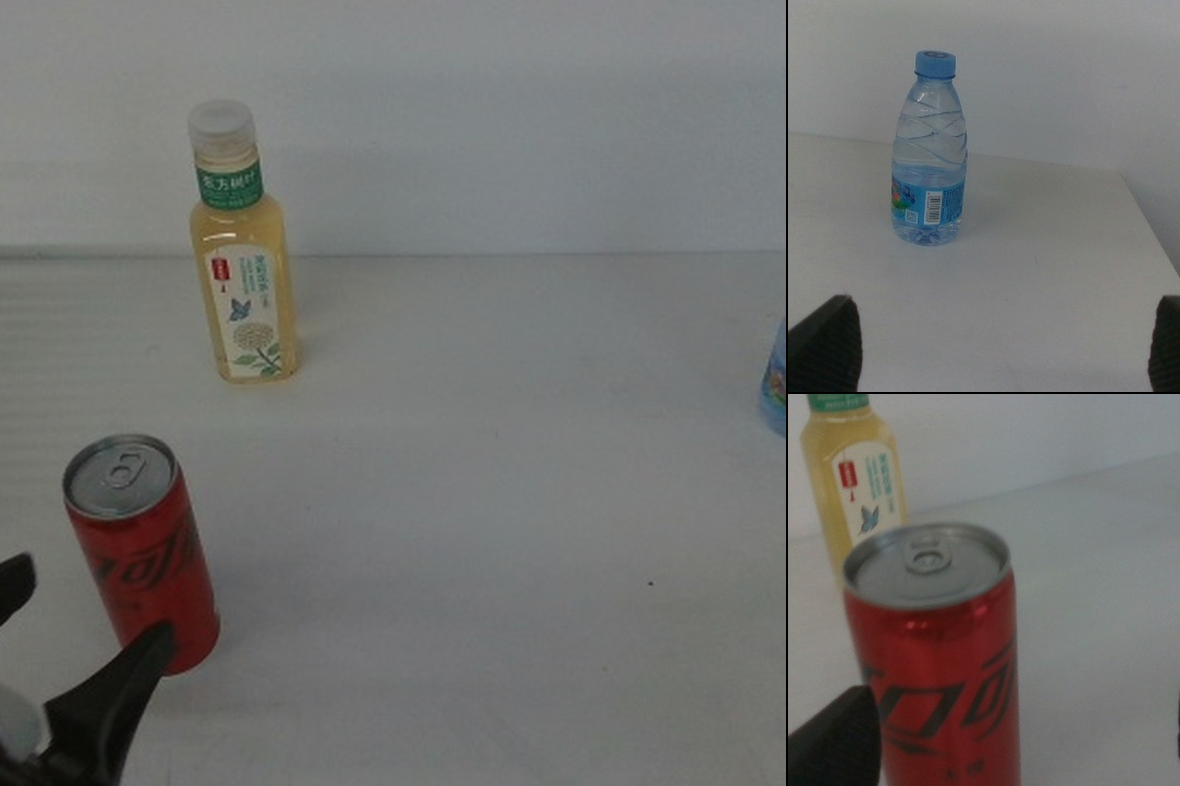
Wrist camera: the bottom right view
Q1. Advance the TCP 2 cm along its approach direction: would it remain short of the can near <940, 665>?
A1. Yes.

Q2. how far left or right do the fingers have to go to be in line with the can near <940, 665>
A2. 3 cm left.

